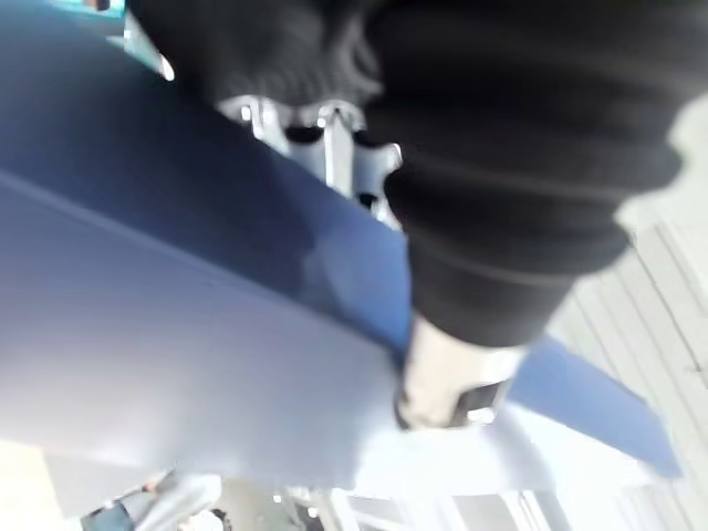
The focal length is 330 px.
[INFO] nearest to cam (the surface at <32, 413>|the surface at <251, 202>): The surface at <251, 202>
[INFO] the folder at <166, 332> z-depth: 8.5 cm
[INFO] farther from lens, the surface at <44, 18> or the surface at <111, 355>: The surface at <111, 355>
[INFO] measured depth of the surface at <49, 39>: 6.8 cm
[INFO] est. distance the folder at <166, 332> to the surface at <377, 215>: 7.7 cm
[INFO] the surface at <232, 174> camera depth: 8.3 cm
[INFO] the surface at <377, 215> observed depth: 12.4 cm
